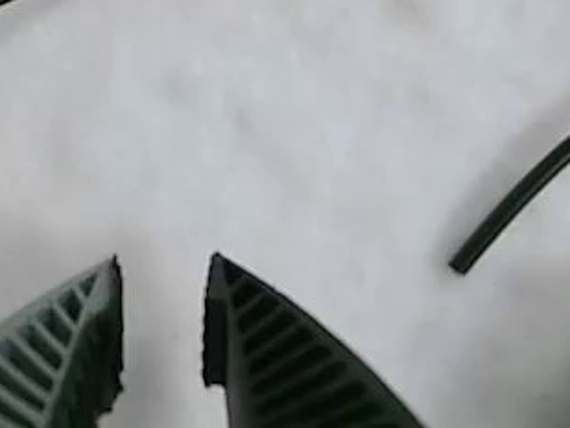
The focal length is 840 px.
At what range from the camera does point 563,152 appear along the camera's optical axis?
0.439 ft

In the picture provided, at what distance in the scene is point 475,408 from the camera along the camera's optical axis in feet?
0.442

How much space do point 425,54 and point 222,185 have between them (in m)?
0.037

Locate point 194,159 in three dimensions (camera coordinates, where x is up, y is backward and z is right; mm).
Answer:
(8, -129, -14)

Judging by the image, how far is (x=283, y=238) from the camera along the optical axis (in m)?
0.131

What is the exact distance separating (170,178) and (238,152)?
0.011 meters

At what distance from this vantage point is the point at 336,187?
13.2cm

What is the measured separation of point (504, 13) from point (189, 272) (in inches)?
2.46

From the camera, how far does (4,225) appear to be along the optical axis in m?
0.126

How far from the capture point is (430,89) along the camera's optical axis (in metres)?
0.133

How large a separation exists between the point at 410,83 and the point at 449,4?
0.014 m

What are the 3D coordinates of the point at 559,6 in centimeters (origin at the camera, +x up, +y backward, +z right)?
(3.2, -13.4, 4.2)

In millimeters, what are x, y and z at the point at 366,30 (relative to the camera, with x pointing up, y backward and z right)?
(28, -131, 13)

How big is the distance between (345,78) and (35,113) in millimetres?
49

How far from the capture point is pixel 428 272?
0.133m

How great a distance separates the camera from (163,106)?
5.06 inches

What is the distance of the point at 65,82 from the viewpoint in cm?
12.7

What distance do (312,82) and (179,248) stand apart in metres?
0.033
